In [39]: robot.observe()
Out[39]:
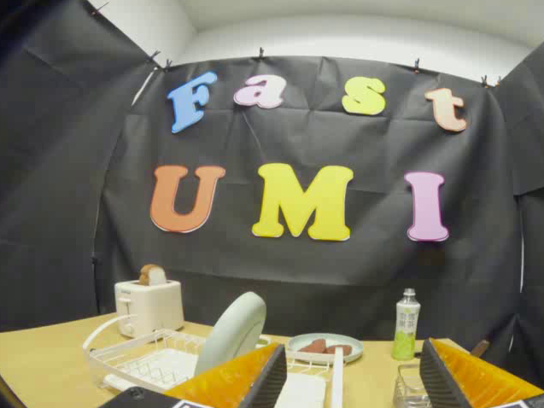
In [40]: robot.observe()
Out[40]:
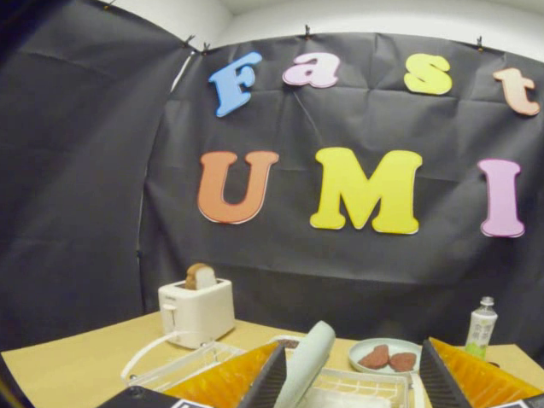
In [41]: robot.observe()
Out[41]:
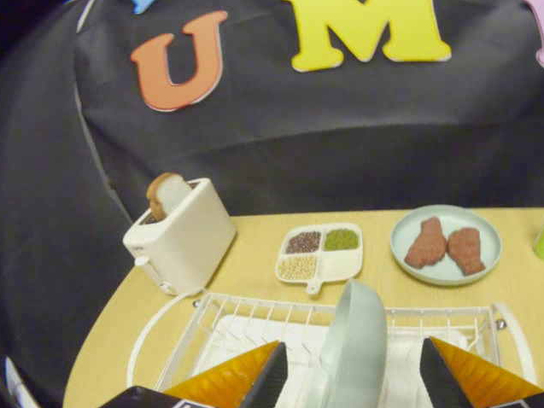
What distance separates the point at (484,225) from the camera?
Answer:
411 mm.
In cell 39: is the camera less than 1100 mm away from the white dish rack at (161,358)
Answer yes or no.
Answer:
Yes.
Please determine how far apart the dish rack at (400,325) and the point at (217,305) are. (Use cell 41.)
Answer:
309 mm.
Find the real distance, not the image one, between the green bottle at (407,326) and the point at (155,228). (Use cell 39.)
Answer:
991 mm.
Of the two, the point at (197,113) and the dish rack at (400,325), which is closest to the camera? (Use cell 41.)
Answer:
The dish rack at (400,325).
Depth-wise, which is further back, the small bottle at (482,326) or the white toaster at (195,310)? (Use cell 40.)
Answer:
The white toaster.
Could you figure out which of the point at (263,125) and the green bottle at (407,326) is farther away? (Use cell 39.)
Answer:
The point at (263,125).
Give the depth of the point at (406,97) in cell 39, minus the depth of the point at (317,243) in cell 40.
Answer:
240 mm.
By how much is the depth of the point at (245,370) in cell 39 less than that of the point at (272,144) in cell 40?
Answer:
907 mm.
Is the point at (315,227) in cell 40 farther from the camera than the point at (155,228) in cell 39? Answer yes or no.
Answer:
No.
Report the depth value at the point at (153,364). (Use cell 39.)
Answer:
449 mm.
